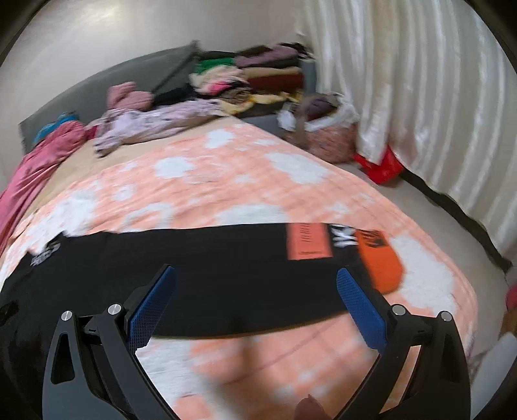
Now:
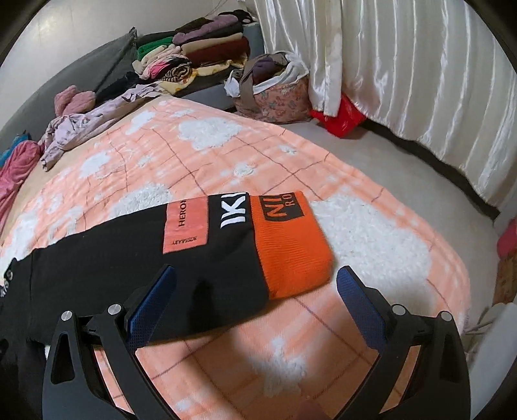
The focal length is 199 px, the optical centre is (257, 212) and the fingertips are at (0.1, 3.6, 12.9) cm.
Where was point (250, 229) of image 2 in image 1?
[357, 250]
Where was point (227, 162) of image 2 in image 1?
[328, 199]
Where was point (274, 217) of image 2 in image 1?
[370, 244]
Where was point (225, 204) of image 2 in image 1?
[335, 230]
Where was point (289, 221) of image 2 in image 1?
[379, 248]
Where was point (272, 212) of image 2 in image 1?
[369, 241]
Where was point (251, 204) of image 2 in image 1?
[356, 234]
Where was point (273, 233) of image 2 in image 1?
[372, 254]
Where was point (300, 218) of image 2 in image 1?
[385, 247]
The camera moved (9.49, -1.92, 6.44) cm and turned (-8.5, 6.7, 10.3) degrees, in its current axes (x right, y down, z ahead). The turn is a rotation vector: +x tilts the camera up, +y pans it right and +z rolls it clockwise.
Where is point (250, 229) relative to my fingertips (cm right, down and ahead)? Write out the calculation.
In image 1: (357, 250)
Lens distortion: too large to triangulate
Depth ~ 14.1 cm
Right of the camera = (x - centre x) * depth / focal length = (250 - 257) * 14.1 / 199 = -0.5 cm
Down from the camera = (y - centre y) * depth / focal length = (229 - 212) * 14.1 / 199 = 1.2 cm
Offset = (right, down, depth) - fingertips = (-0.5, 1.2, 14.1) - (0.1, 3.6, 12.9) = (-0.6, -2.4, 1.2) cm
Between the fingers? no
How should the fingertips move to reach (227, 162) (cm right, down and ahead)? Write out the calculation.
In image 1: (328, 199)
Lens distortion: too large to triangulate
Depth ~ 21.3 cm
Right of the camera ~ -3.3 cm
Down from the camera ~ -5.5 cm
Offset = (right, down, depth) - fingertips = (-3.3, -5.5, 21.3) - (0.1, 3.6, 12.9) = (-3.4, -9.1, 8.4) cm
Between the fingers? no
